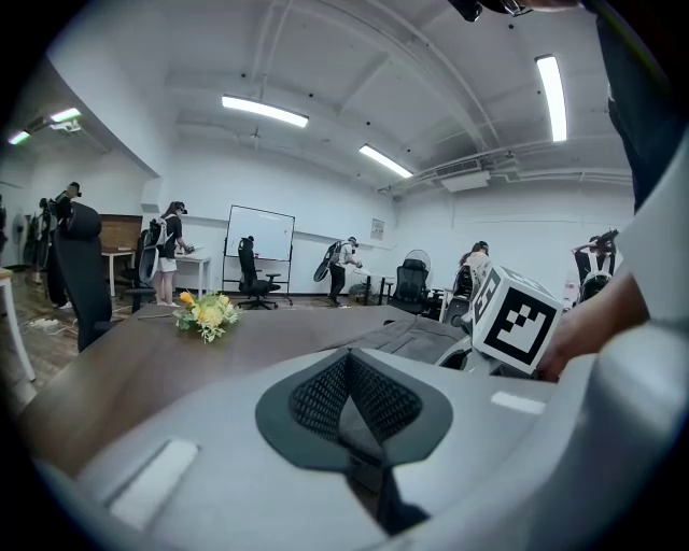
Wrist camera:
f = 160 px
Query: From the viewpoint of this shot, is point (415, 265) under 1.3 m away?
Result: no
Query: If I'm looking through this camera, how far away is point (403, 150)? Answer in a sentence.
Result: The depth is 2.65 m.
Query: More than 7 m between the camera and point (268, 165)?
Result: no
Query: Which one is closer to the lens, point (229, 215) or point (315, 268), in this image? Tell me briefly.
Result: point (229, 215)
Query: What's the length of the vector from point (268, 165) to point (415, 265)? Answer in a sentence.
Result: It's about 3.31 m.
